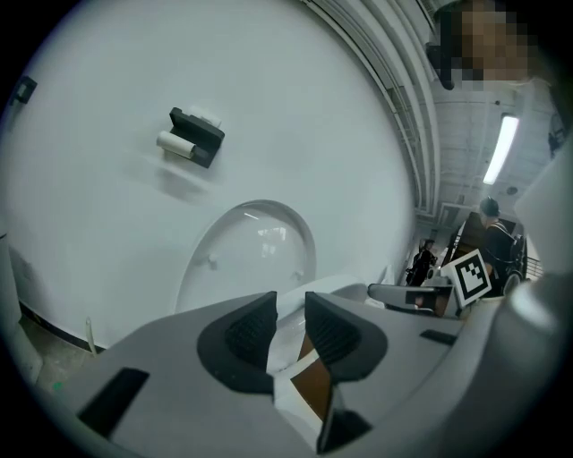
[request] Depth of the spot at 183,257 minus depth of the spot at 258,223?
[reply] The gap is 6.5 centimeters.
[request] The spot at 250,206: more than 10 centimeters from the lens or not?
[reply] yes
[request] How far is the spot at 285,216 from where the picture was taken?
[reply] About 35.3 centimeters.
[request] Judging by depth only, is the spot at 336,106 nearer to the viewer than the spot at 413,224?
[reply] yes
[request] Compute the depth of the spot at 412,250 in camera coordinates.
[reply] Maybe 290.7 centimeters.
